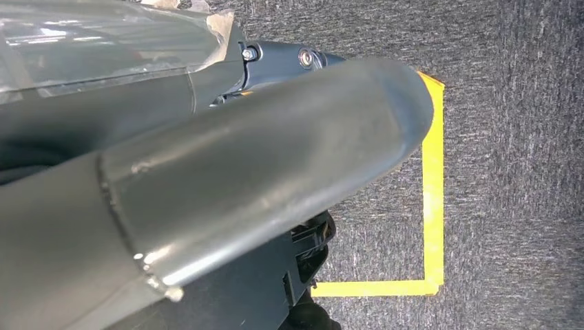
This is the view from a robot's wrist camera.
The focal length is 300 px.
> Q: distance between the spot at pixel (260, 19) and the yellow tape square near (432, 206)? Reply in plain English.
approx 43.4 cm
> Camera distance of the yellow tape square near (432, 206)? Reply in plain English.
About 52.7 cm from the camera.
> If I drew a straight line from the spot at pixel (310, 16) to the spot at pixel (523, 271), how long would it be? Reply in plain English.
59.3 cm
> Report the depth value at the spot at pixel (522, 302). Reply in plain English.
Looks like 55.9 cm.
